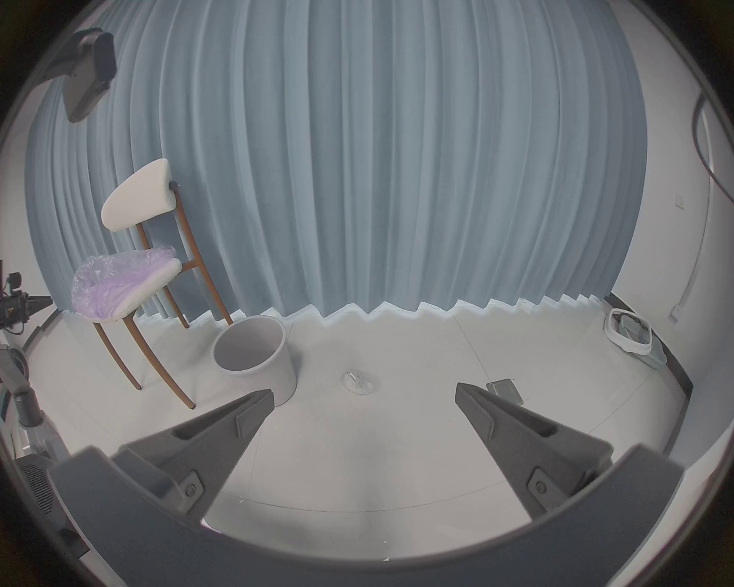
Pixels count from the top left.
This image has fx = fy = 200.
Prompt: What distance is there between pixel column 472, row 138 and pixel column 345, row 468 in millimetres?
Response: approximately 1081 millimetres

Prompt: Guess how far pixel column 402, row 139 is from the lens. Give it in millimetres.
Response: approximately 549 millimetres

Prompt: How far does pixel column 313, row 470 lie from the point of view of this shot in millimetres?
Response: approximately 401 millimetres

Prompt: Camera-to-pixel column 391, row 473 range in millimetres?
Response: approximately 394 millimetres

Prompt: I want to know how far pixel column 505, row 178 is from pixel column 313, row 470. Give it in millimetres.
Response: approximately 1132 millimetres

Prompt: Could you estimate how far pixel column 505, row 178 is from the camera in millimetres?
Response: approximately 591 millimetres

